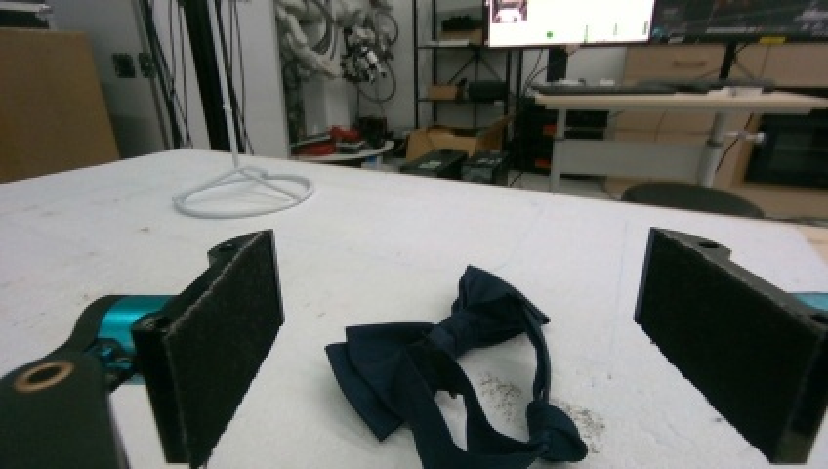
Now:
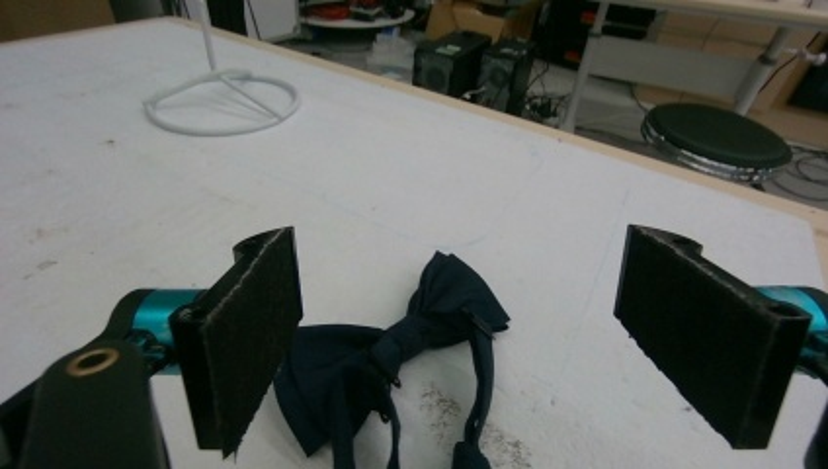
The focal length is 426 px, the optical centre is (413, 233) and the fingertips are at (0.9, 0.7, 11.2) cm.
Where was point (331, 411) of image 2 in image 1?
[399, 394]
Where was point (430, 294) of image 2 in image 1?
[471, 294]
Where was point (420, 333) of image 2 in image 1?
[470, 324]
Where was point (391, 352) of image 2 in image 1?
[446, 341]
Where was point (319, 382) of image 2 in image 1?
[383, 369]
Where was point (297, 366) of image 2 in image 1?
[357, 358]
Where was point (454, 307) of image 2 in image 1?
[500, 296]
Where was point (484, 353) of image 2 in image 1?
[538, 331]
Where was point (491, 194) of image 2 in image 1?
[503, 234]
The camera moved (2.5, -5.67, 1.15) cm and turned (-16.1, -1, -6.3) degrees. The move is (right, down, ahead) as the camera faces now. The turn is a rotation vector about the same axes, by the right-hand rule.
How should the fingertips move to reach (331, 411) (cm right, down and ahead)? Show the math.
Match in image 1: (399, 394)
Lens distortion: small
With the camera's turn undone = (399, 394) rotated by (16.1, 1, 6.3) degrees = (397, 266)
Parallax in y = 266 - 411 = -145 px
Pixels from centre = 266 - 233 = 33 px
Depth = (focal length * move down - pixels from centre * move ahead) / parallax = (426 * (-5.67) - 33 * 1.15) / (-145) = (-2415.42 - 37.95) / (-145) = -2453.37 / (-145) = 16.9 cm
Right of the camera = (x - centre x) * depth / focal length = (331 - 413) * 16.9 / 426 = -3.3 cm
Down from the camera = (y - centre y) * depth / focal length = (411 - 233) * 16.9 / 426 = 7.1 cm
From the fingertips = (right, down, depth) - fingertips = (-3.3, 7.1, 16.9) - (0.9, 0.7, 11.2) = (-4.2, 6.4, 5.7) cm
Would closing now pinch that exact spot? no
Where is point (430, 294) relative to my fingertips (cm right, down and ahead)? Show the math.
Match in image 1: (471, 294)
Lens distortion: small
With the camera's turn undone = (471, 294) rotated by (16.1, 1, 6.3) degrees = (478, 180)
Parallax in y = 180 - 294 = -114 px
Pixels from centre = 180 - 233 = -53 px
Depth = (focal length * move down - pixels from centre * move ahead) / parallax = (426 * (-5.67) - (-53) * 1.15) / (-114) = (-2415.42 - (-60.95)) / (-114) = -2354.47 / (-114) = 20.7 cm
Right of the camera = (x - centre x) * depth / focal length = (430 - 413) * 20.7 / 426 = 0.8 cm
Down from the camera = (y - centre y) * depth / focal length = (294 - 233) * 20.7 / 426 = 3.0 cm
From the fingertips = (right, down, depth) - fingertips = (0.8, 3.0, 20.7) - (0.9, 0.7, 11.2) = (-0.1, 2.3, 9.5) cm
Would closing now pinch that exact spot? no
